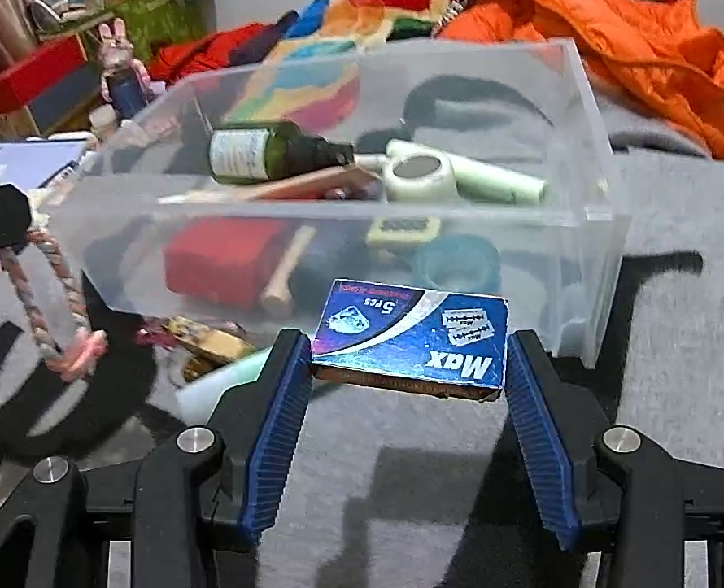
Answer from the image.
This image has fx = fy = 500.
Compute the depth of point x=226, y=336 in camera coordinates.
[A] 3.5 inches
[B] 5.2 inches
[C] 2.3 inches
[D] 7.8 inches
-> D
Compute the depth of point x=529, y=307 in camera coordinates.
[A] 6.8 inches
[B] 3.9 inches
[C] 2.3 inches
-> A
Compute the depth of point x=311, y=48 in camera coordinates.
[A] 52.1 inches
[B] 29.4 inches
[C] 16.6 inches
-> B
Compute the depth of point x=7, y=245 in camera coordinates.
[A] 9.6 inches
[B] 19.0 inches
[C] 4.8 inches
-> C
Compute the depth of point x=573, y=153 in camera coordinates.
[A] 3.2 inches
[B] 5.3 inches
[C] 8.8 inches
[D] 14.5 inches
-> C
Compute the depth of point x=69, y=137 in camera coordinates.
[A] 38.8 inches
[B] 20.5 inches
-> A
